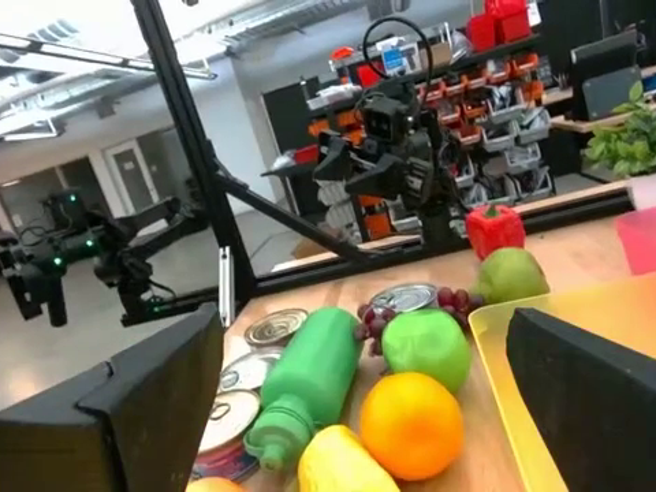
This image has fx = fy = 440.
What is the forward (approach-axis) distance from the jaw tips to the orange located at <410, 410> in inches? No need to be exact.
~6 inches
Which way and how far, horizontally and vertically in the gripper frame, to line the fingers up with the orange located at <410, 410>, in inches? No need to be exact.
Right: 2 inches, down: 6 inches
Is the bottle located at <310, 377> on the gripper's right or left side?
Left
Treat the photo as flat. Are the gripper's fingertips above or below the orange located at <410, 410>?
Above
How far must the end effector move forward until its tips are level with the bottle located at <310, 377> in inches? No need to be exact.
~8 inches
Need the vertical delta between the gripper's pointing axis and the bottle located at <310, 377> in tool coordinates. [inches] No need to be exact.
Down: 7 inches
